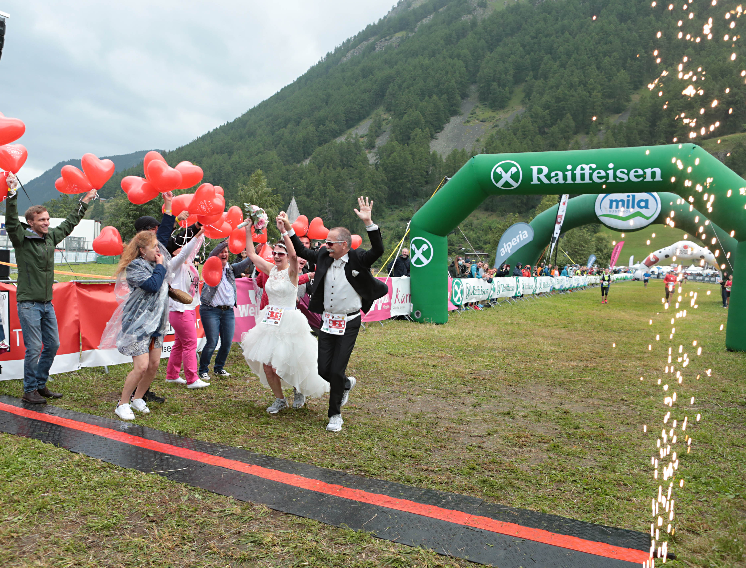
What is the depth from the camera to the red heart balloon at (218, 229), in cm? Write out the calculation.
Opposite edges: (204, 229), (232, 229)
Real size across the view ~ 37.7 cm
Size in pixels = 232 - 204 = 28 px
Focal length ~ 480 px
Distance from the camera = focal length * real size / size in pixels = 480 * 37.7 / 28 = 646.3 cm
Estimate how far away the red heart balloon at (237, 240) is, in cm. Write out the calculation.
Opposite edges: (237, 227), (237, 254)
Real size across the view ~ 38.0 cm
Size in pixels = 254 - 227 = 27 px
Distance from the camera = focal length * real size / size in pixels = 480 * 38.0 / 27 = 675.6 cm
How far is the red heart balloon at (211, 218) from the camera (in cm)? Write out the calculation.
Opposite edges: (197, 218), (221, 217)
Real size across the view ~ 29.0 cm
Size in pixels = sqrt((221 - 197)**2 + (218 - 217)**2) = 24 px
Distance from the camera = focal length * real size / size in pixels = 480 * 29.0 / 24 = 580.0 cm
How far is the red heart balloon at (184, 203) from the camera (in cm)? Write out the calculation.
Opposite edges: (185, 193), (176, 216)
Real size across the view ~ 29.8 cm
Size in pixels = sqrt((185 - 176)**2 + (216 - 193)**2) = 25 px
Distance from the camera = focal length * real size / size in pixels = 480 * 29.8 / 25 = 572.2 cm
